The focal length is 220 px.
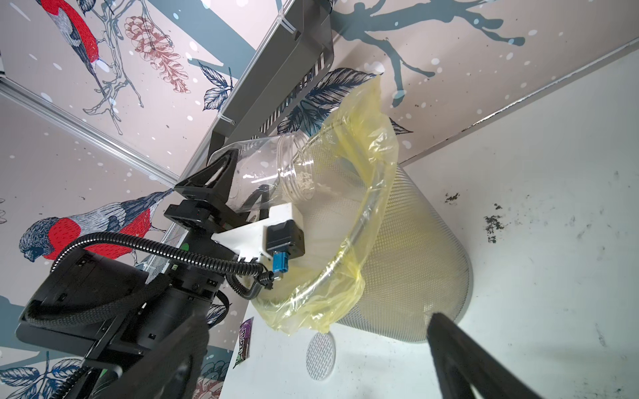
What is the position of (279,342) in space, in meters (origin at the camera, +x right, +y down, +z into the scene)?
(-0.108, 0.380, 0.628)

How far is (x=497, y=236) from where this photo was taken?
36.0 centimetres

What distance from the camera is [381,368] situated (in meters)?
0.394

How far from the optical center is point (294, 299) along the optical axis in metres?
0.209

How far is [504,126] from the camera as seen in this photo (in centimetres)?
44.0

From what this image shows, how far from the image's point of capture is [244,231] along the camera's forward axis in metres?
0.227

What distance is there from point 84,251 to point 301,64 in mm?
323

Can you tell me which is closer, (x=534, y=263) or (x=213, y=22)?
(x=534, y=263)

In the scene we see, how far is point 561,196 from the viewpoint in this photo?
1.064 feet

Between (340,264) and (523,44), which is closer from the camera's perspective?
(340,264)

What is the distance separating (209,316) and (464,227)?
16.72 inches

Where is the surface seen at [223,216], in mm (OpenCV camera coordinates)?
(-100, 19, 238)

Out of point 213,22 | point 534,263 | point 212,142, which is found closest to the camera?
point 534,263

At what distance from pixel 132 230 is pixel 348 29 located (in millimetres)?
877

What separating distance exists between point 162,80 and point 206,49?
0.181 m

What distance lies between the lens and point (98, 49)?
561mm

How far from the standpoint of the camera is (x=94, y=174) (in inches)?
29.36

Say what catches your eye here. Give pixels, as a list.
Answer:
- wider clear jar [263,173]
- yellow-bagged mesh bin [414,259]
